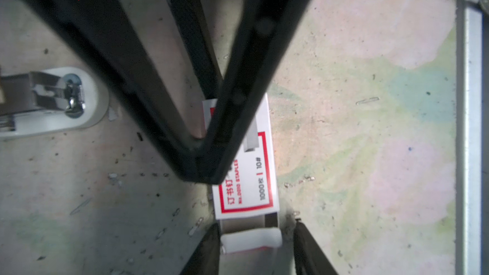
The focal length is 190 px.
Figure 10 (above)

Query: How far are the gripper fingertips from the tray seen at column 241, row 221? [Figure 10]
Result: Roughly 9 mm.
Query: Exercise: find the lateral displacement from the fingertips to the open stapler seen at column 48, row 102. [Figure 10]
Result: Left: 84 mm.
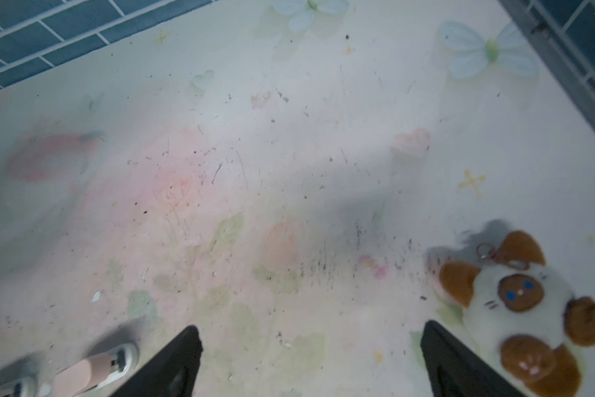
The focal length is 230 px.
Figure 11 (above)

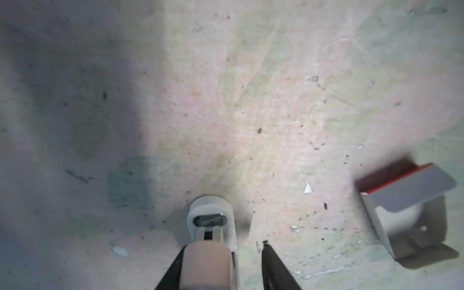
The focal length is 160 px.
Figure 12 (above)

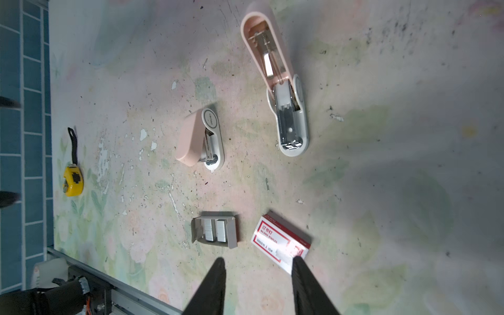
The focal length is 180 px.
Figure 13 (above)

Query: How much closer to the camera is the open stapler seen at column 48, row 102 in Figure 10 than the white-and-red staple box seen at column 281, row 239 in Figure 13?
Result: 90 mm.
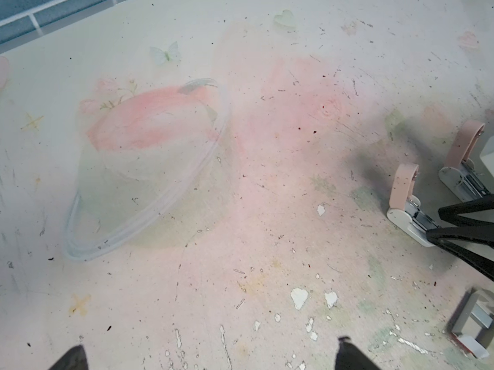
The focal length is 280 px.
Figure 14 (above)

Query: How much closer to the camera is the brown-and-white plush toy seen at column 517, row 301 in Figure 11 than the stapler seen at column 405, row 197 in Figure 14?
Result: 151 mm.
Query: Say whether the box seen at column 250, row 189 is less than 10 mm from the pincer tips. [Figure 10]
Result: Nope.
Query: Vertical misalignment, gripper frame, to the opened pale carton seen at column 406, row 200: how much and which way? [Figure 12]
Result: Up: 38 mm.
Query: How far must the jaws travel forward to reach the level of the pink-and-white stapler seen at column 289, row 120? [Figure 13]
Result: Roughly 97 mm.
